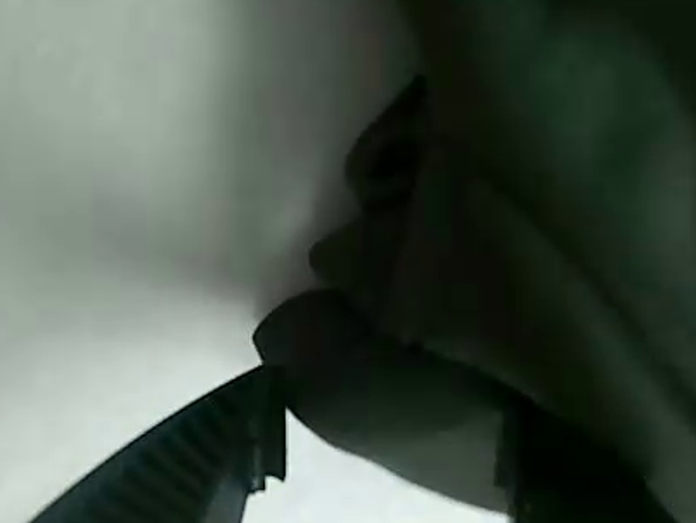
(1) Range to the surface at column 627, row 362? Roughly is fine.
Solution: 11 cm
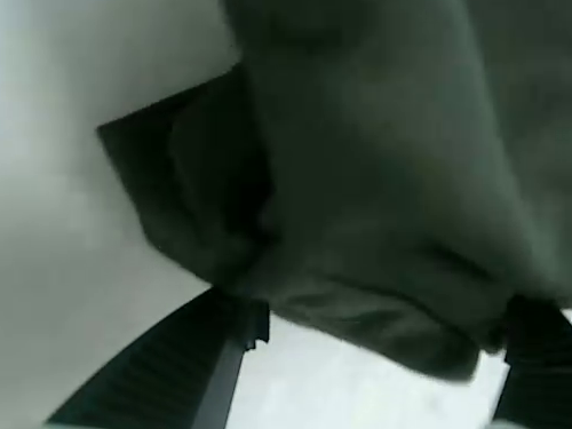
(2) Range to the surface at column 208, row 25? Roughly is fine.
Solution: 13 cm
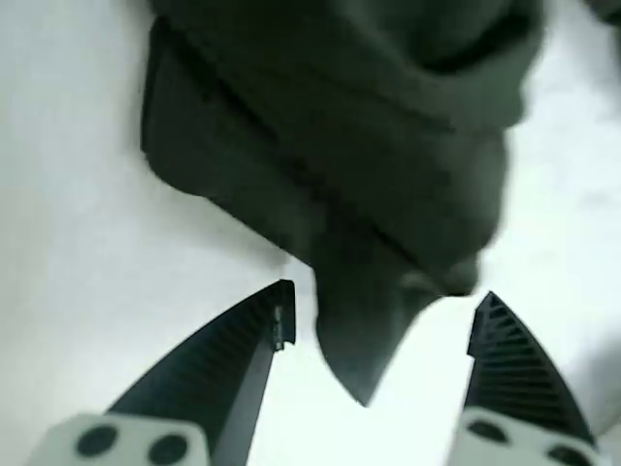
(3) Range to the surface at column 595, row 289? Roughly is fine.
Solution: 14 cm
